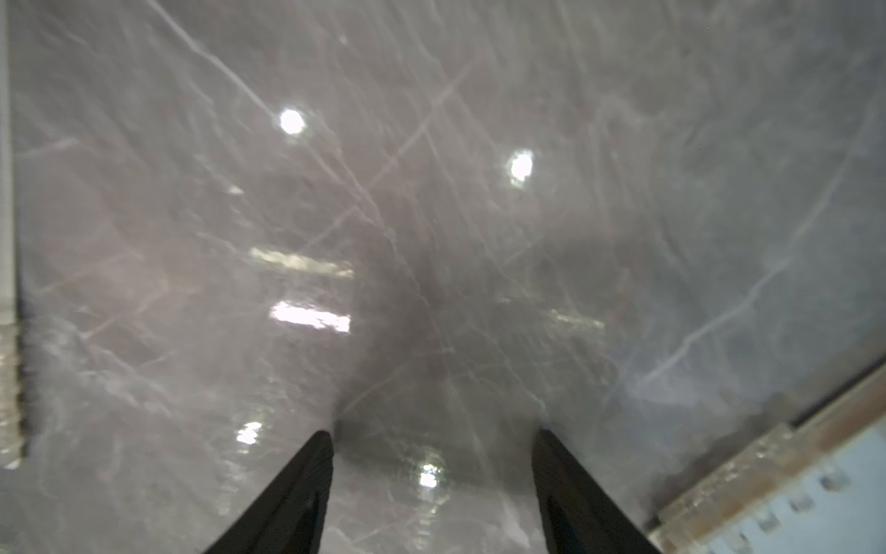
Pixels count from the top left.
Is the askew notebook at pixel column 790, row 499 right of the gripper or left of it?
right

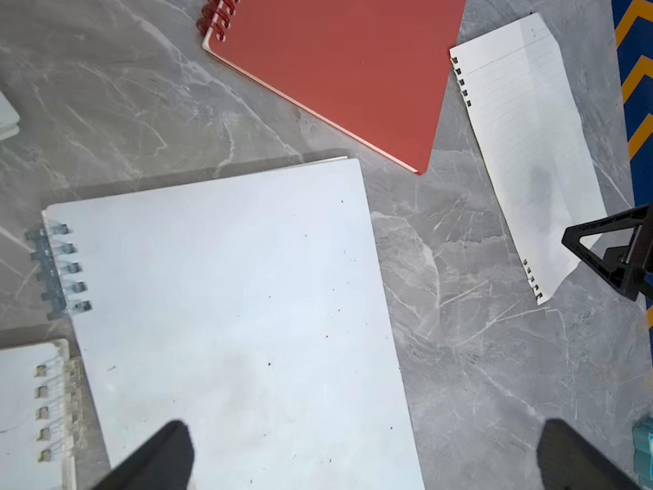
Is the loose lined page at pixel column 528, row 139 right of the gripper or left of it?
right

